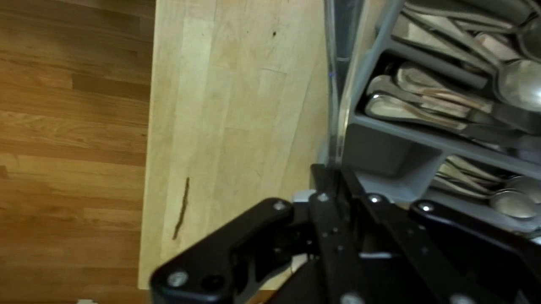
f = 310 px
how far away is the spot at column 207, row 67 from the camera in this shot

approx. 26.8 centimeters

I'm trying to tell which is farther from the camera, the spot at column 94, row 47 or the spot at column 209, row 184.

the spot at column 94, row 47

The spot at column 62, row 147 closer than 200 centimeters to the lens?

yes

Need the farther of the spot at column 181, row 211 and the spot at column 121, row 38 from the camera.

the spot at column 121, row 38

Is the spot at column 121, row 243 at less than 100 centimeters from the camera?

no

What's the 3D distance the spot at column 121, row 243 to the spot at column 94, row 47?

approx. 88.2 centimeters

